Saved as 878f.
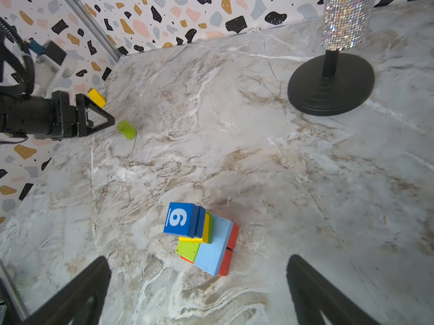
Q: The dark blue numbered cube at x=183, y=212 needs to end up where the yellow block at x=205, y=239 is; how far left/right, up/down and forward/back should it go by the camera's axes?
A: right: 23 millimetres / down: 33 millimetres / forward: 18 millimetres
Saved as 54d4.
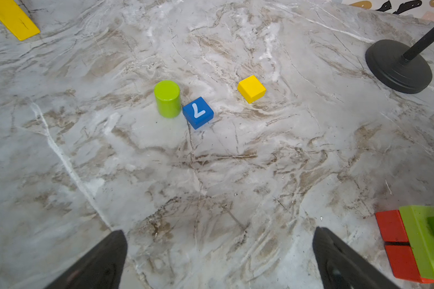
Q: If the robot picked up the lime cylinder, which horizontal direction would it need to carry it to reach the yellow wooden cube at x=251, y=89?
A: right
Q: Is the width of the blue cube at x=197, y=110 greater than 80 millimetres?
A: no
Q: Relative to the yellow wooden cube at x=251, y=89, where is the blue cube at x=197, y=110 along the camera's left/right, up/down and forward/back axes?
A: left: 74 millimetres / down: 31 millimetres / back: 28 millimetres
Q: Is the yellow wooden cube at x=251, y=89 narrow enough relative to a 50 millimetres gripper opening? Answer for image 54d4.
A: yes
